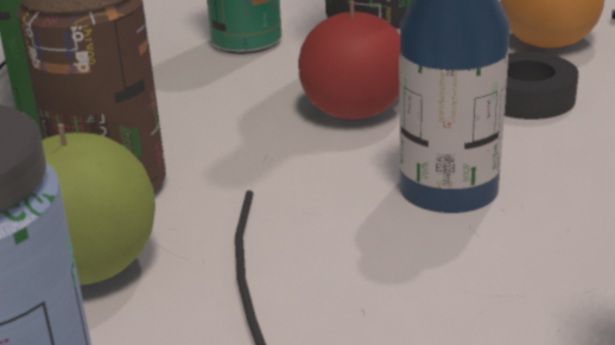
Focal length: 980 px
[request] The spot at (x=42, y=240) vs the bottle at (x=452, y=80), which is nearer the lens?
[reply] the spot at (x=42, y=240)
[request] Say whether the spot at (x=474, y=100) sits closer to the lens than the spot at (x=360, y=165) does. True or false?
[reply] true
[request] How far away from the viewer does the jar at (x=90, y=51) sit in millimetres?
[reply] ~476 millimetres
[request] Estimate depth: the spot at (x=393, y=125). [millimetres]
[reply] ~600 millimetres
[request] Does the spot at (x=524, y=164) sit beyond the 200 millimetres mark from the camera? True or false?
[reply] true
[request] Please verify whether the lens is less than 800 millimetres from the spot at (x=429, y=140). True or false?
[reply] true
